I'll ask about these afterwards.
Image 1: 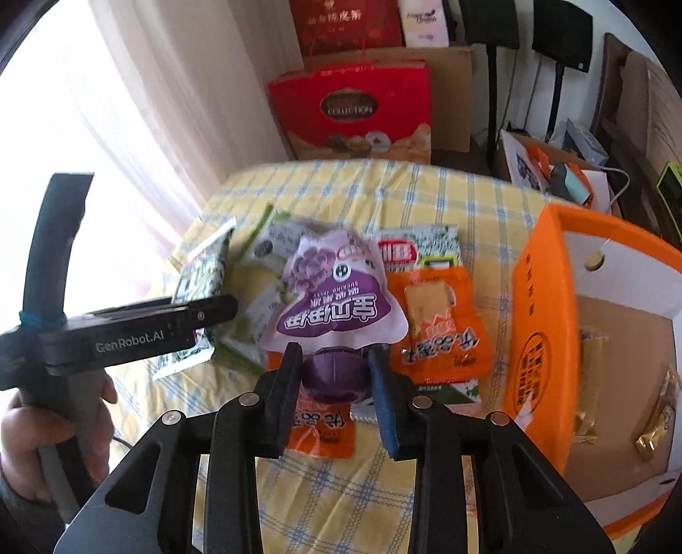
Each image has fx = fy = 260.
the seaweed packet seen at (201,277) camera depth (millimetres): 191
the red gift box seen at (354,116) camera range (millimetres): 449
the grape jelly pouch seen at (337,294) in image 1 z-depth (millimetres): 154
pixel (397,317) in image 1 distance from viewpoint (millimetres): 140
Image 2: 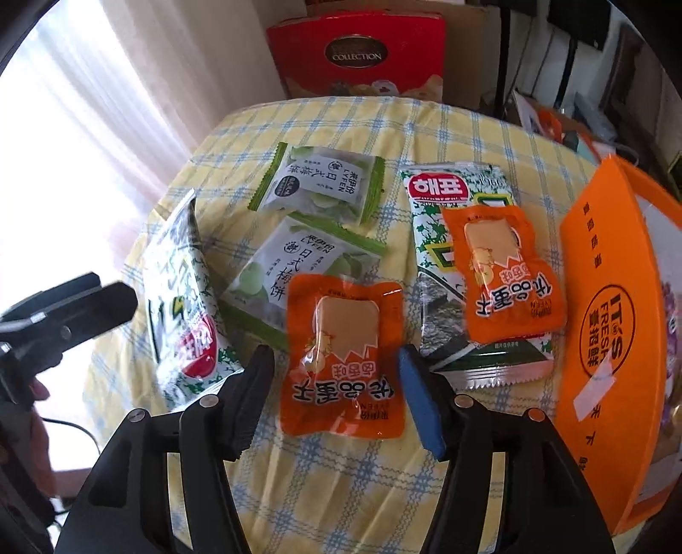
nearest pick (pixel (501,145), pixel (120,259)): pixel (501,145)
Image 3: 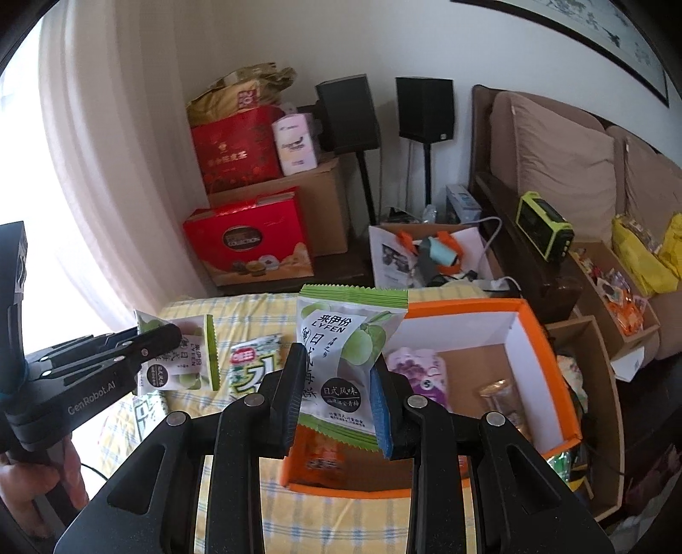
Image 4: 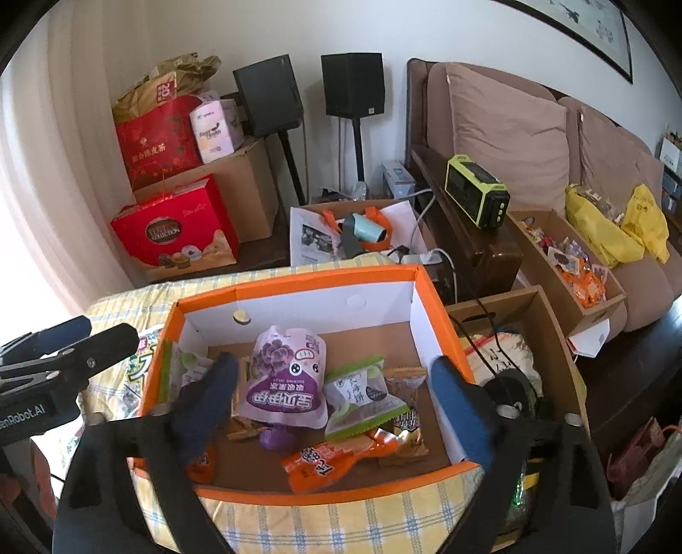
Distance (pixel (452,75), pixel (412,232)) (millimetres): 534
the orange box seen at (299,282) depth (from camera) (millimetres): 240
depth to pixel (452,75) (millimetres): 544
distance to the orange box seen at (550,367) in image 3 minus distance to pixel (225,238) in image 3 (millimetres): -470
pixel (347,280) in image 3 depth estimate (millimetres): 709
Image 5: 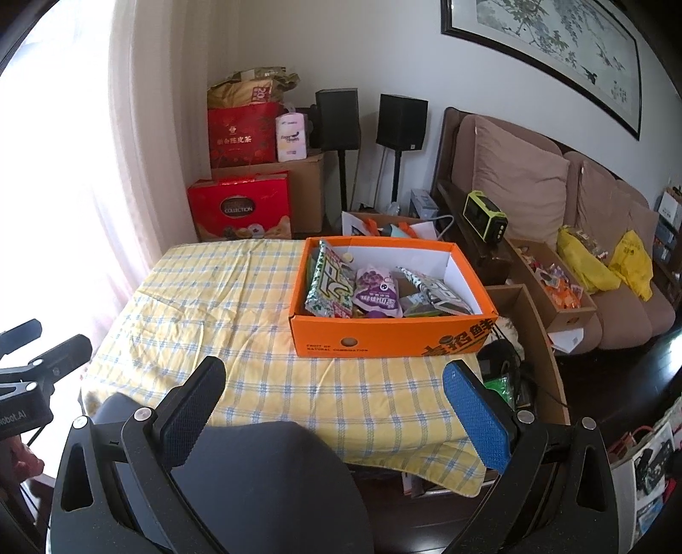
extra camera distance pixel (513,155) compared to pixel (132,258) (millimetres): 276
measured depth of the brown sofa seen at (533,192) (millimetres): 774
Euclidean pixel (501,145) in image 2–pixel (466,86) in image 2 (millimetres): 413
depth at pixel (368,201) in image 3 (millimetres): 869
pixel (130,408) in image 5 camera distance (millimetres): 215
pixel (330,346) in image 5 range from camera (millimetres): 300
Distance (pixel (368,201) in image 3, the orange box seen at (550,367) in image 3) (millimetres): 785
